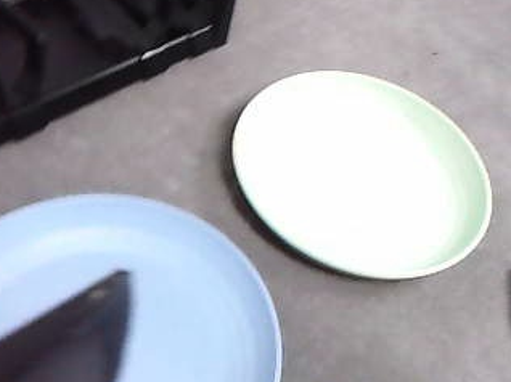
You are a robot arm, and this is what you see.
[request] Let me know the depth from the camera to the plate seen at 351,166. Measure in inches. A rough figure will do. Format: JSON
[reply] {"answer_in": 22}
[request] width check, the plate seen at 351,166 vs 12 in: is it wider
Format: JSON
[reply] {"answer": false}
